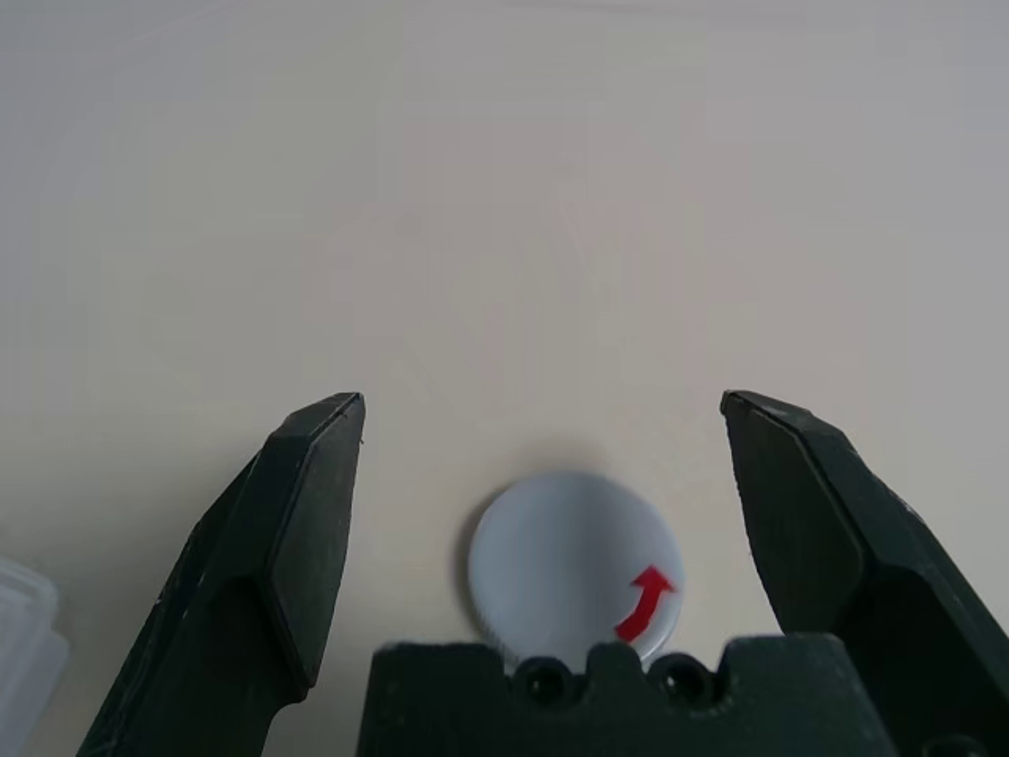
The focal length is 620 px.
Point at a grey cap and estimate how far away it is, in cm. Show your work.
Location: (574, 565)
Endpoints: (467, 571), (683, 571)
Span in the image = 683 - 467 = 216 px
Actual span: about 5.3 cm
Distance from the camera = focal length * actual span / span in the image = 620 * 5.3 / 216 = 15.2 cm
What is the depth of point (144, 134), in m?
0.265
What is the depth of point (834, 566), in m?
0.082
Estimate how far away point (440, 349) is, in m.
0.194
